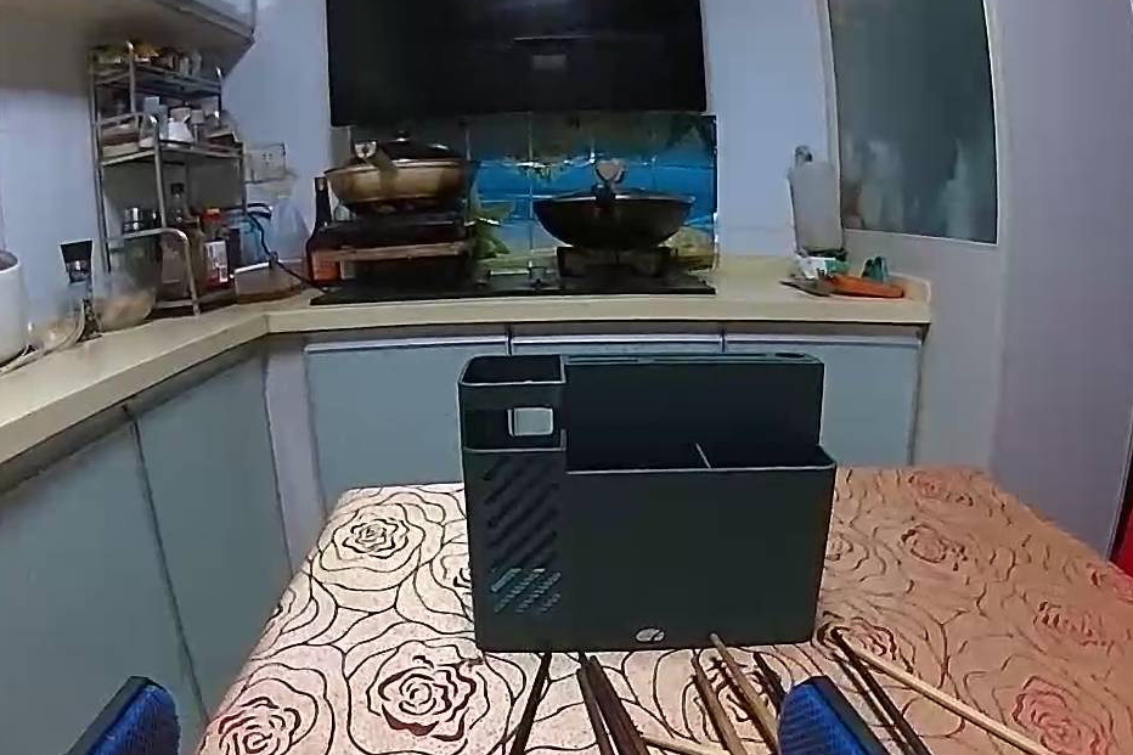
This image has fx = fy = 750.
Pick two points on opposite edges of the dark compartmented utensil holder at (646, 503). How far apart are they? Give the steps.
Physical size ≈ 16.9 cm
Opposite edges: (646, 357), (650, 646)
Size in the image = √((650 - 646)² + (646 - 357)²) = 289 px
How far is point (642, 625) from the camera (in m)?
0.427
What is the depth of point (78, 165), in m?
1.252
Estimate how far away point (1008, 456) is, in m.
0.929
